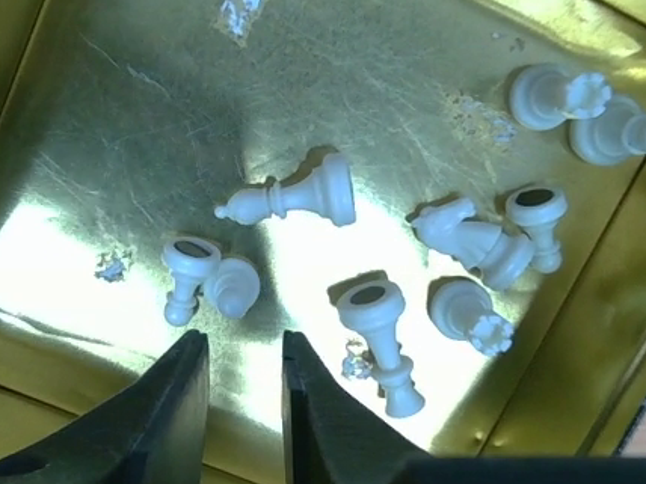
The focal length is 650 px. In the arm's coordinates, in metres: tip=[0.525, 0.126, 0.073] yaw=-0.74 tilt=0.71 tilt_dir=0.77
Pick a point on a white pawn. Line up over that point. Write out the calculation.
White pawn: at (372, 303)
Where the gripper would land: (242, 311)
Offset right in the picture ≈ 0.036 m
Offset up in the picture ≈ 0.004 m
Picture right, in the arm's axes = (cos(yaw), sin(yaw)) = (cos(-0.74), sin(-0.74)) = (0.738, -0.674)
Picture up, in the arm's axes = (-sin(yaw), cos(yaw)) = (0.674, 0.738)
Move = offset right · picture right + offset up · picture up = 0.036 · (0.738, -0.674) + 0.004 · (0.674, 0.738) = (0.029, -0.021) m
New position = tip + move = (0.525, 0.126) + (0.029, -0.021) = (0.554, 0.105) m
Length of the move = √(0.029² + (-0.021)²) = 0.036 m
Lined up before moving (within 0.02 m)? 0.036 ≥ 0.02, so no
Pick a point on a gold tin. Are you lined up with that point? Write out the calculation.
Gold tin: at (189, 39)
Where the gripper would land: (242, 311)
Offset right in the picture ≈ -0.013 m
Offset up in the picture ≈ 0.073 m
Picture right, in the arm's axes = (cos(yaw), sin(yaw)) = (cos(-0.74), sin(-0.74)) = (0.738, -0.674)
Picture up, in the arm's axes = (-sin(yaw), cos(yaw)) = (0.674, 0.738)
Move = offset right · picture right + offset up · picture up = -0.013 · (0.738, -0.674) + 0.073 · (0.674, 0.738) = (0.040, 0.063) m
New position = tip + move = (0.525, 0.126) + (0.040, 0.063) = (0.565, 0.189) m
Length of the move = √(0.040² + 0.063²) = 0.075 m
Lined up (within 0.02 m)? 0.075 ≥ 0.02, so no
